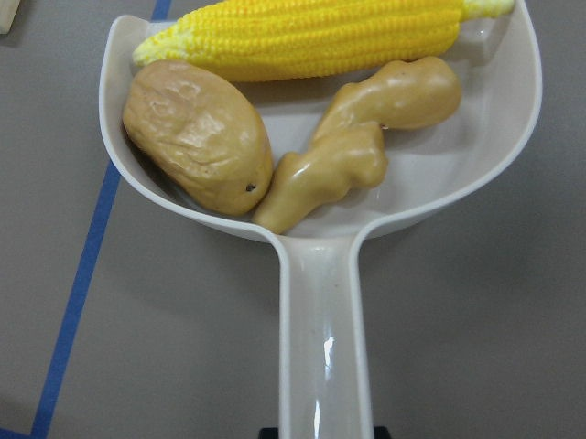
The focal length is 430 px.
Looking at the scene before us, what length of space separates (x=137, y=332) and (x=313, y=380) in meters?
0.140

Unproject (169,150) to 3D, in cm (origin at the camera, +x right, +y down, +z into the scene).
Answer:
(-5.7, -3.3, 19.7)

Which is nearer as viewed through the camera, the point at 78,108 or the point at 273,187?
the point at 273,187

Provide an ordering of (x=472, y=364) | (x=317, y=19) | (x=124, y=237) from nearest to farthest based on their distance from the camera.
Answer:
(x=317, y=19), (x=472, y=364), (x=124, y=237)

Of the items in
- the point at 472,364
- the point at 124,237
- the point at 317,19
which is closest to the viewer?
the point at 317,19

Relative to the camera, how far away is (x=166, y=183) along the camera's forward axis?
0.723 ft

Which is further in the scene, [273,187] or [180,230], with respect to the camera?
[180,230]

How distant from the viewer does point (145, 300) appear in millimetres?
253

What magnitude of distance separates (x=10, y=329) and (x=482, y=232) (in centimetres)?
28.6

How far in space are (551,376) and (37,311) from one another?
29.9 cm

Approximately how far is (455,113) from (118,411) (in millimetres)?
254

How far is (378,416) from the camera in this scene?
0.778 feet

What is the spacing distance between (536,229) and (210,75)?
20.2 centimetres

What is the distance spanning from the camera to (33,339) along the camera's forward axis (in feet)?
0.827

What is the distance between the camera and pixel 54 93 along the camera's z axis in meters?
0.277

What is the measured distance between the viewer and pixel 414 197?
0.749ft

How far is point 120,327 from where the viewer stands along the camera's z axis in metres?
0.251

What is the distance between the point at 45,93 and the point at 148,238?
12.1cm

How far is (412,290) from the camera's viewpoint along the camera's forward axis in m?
0.247

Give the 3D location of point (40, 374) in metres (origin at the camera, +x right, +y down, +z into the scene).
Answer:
(-0.148, 0.090, 0.249)

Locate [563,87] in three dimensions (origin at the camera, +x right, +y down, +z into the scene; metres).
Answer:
(0.167, -0.083, 0.262)

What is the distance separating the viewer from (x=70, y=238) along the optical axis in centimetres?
26.1

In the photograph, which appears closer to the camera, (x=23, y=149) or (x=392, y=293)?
(x=392, y=293)
